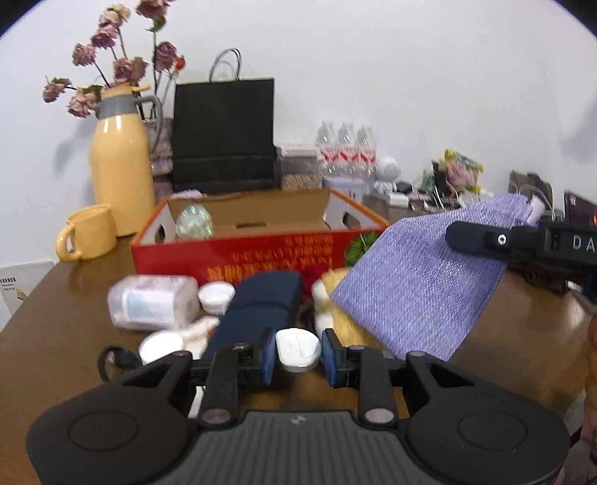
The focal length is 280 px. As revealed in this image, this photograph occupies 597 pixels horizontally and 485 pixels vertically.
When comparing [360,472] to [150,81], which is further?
[150,81]

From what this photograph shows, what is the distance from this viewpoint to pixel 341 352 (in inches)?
4.34

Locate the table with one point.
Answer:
[60,336]

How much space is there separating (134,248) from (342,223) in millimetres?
339

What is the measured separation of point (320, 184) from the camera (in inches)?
28.47

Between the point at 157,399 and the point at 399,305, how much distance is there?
0.503 feet

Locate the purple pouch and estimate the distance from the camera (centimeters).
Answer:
(422,284), 17.0 centimeters

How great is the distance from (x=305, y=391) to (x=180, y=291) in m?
0.143

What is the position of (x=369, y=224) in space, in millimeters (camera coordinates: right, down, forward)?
(104, -66, 396)

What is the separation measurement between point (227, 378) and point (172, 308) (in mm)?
176

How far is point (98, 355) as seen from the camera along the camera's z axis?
212mm

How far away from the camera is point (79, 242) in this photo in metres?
0.369

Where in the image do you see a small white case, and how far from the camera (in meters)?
(297, 351), 0.132 meters

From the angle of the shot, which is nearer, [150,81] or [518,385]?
[518,385]

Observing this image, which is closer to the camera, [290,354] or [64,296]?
[290,354]

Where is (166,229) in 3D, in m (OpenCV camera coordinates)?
(-0.218, -0.065, 0.418)

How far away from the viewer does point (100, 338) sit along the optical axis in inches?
9.15

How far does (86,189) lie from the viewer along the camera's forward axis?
637mm

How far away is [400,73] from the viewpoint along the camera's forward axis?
2.205 feet

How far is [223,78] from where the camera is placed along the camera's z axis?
0.603 meters
